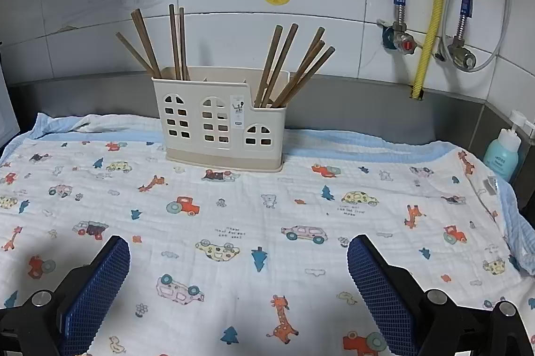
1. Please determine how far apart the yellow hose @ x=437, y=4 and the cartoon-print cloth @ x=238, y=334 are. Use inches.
22.2
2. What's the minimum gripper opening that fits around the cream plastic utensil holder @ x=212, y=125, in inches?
7.4
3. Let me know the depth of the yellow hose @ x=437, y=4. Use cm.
35.5
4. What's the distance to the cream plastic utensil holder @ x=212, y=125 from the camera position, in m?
0.417
